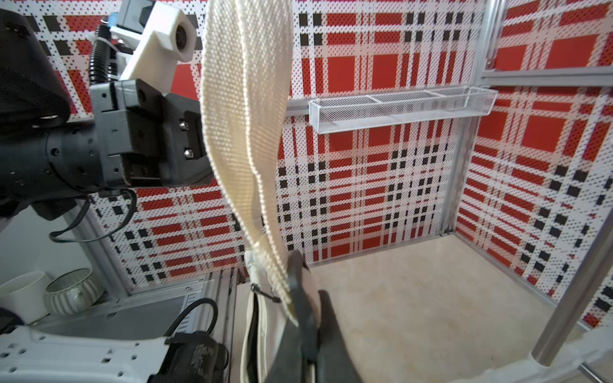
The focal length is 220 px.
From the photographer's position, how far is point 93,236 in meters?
0.504

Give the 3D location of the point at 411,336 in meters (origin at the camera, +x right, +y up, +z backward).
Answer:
(0.222, -0.285, -0.456)

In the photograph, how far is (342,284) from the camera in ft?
1.898

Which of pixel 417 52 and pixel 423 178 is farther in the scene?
pixel 423 178

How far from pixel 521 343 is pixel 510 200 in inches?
12.90

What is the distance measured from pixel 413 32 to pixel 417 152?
11.59 inches

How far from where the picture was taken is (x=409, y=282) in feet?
1.879

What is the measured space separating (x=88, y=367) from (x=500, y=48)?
0.985 m

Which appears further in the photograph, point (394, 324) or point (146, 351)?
point (394, 324)

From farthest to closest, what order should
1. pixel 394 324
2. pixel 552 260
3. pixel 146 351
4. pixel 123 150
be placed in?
pixel 552 260
pixel 394 324
pixel 146 351
pixel 123 150

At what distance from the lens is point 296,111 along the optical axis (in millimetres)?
507

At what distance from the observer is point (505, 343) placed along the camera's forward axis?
43.1 centimetres

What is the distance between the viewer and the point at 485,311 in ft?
1.610

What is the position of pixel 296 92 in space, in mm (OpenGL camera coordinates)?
(-24, 219, -507)

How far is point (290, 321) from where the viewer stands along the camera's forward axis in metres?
0.082

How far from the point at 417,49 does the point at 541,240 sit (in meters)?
0.543

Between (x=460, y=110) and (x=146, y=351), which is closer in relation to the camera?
(x=146, y=351)

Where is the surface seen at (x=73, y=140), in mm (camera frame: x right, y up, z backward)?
(-181, 37, -168)

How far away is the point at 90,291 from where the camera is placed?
21.44 inches

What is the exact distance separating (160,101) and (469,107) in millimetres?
656

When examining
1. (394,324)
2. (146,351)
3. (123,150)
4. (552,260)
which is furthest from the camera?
(552,260)

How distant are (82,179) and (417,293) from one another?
63.7cm

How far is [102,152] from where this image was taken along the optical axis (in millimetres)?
146
